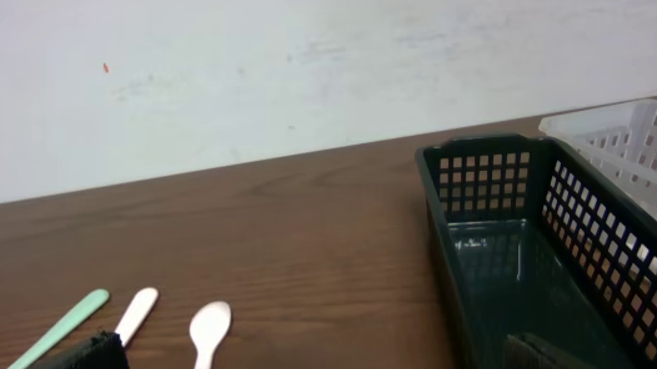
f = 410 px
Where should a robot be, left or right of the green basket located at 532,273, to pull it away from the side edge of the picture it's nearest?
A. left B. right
A

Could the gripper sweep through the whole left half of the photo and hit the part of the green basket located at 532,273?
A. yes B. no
B

